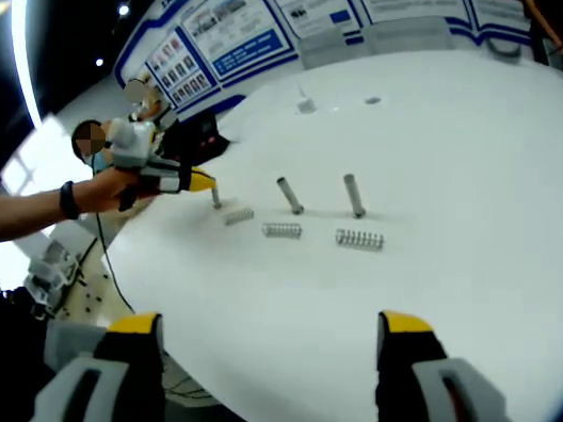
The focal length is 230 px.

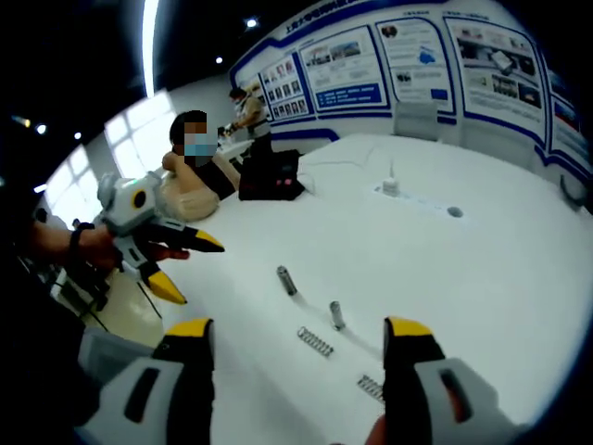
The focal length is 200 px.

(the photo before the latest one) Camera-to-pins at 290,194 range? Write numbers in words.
Twenty-eight centimetres
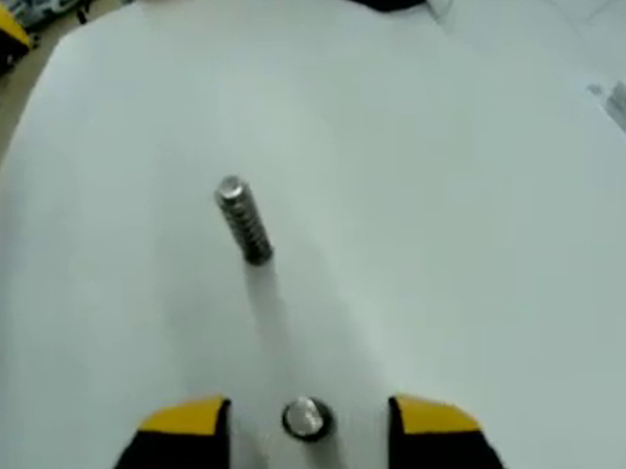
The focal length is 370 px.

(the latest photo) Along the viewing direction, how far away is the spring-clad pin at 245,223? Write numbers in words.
Sixteen centimetres
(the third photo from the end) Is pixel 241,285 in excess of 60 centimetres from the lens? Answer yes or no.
No
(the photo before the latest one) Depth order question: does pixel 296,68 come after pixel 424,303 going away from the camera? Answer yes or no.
Yes
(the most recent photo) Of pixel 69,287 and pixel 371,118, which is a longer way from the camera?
Pixel 371,118
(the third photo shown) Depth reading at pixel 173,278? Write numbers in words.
Nineteen centimetres
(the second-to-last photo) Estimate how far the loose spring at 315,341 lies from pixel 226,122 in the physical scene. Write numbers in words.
Four hundred sixty-five centimetres
